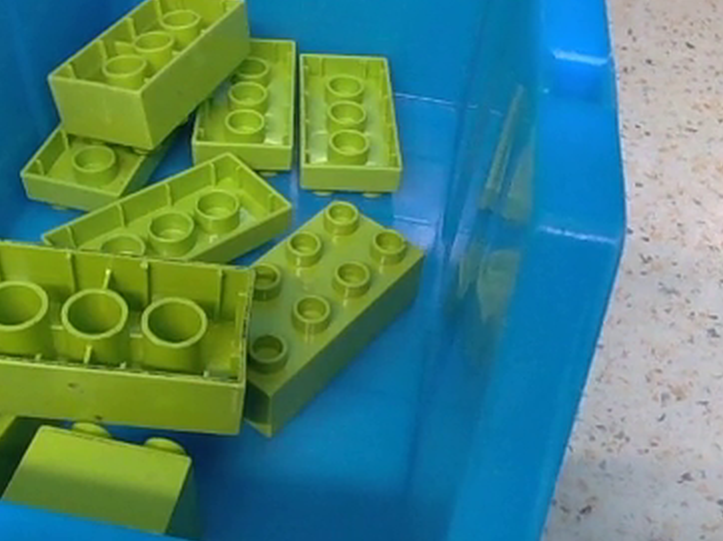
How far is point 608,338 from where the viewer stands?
0.229 m

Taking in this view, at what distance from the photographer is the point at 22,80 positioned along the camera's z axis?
0.714 ft

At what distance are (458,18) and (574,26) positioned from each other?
0.163m

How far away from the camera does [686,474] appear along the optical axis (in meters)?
0.199

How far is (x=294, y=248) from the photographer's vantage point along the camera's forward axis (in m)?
0.205

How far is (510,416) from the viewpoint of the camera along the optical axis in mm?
95

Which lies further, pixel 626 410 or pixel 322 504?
pixel 626 410

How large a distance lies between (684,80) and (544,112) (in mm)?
261

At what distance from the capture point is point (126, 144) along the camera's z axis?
0.784 feet

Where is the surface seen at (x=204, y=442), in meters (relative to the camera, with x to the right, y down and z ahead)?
(-0.038, 0.042, 0.187)

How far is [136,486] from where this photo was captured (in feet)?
0.473

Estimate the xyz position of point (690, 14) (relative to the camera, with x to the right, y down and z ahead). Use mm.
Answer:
(152, -118, 376)

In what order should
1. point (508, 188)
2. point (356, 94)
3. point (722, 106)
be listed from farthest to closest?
point (722, 106) → point (356, 94) → point (508, 188)

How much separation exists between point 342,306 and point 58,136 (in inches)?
4.19

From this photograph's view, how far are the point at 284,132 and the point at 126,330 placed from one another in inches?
4.62

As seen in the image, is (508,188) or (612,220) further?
(508,188)

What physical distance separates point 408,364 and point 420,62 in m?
0.127

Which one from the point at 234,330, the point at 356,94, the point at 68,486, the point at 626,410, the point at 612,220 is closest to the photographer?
the point at 612,220

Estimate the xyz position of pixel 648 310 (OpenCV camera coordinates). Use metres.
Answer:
(0.087, 0.012, 0.239)

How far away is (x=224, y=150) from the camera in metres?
0.244

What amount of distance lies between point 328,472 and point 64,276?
0.076 meters

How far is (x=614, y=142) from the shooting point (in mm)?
102

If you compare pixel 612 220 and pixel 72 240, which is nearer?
pixel 612 220
